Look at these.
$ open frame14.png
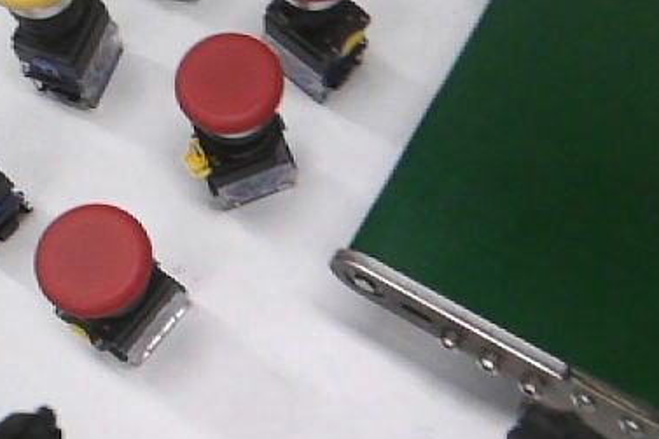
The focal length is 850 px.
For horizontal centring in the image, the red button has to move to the right.
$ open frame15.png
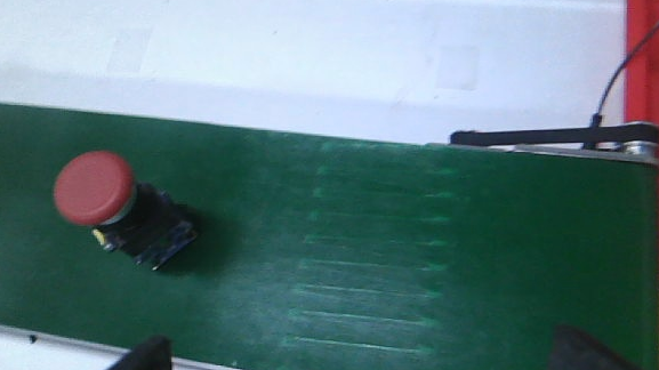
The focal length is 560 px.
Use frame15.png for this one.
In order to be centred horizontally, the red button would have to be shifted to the right.
